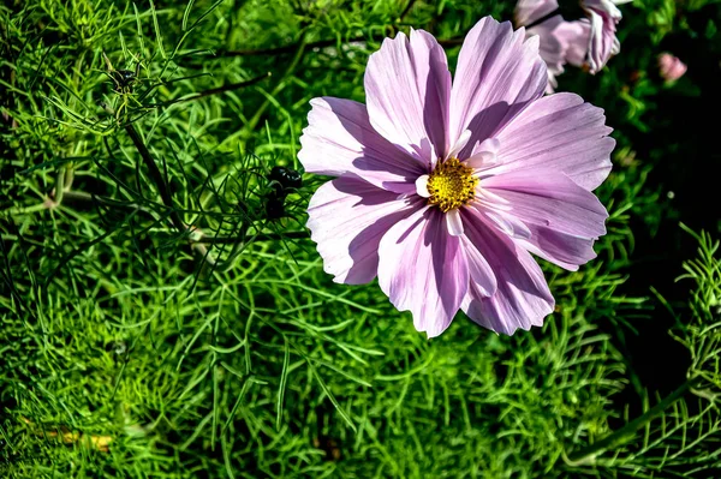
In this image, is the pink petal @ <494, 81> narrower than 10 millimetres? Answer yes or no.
no
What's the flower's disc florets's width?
12 millimetres
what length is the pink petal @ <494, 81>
34 millimetres
